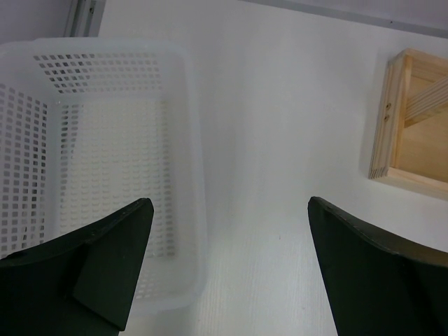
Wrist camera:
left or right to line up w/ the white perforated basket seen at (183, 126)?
left

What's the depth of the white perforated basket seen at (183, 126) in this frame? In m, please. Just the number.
0.384

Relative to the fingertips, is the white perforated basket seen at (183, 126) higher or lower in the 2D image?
higher

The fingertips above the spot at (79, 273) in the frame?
yes

